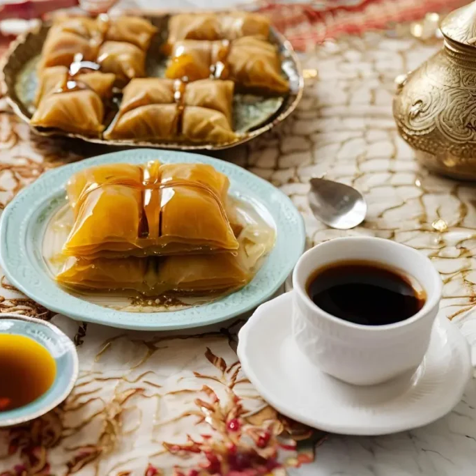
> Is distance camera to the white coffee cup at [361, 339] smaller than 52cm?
No
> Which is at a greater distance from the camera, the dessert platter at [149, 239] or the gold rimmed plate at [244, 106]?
The gold rimmed plate
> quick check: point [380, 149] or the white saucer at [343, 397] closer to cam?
The white saucer at [343, 397]
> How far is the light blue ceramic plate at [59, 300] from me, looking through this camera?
76.8cm
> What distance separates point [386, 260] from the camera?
70.4cm
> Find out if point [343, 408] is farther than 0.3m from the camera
Yes
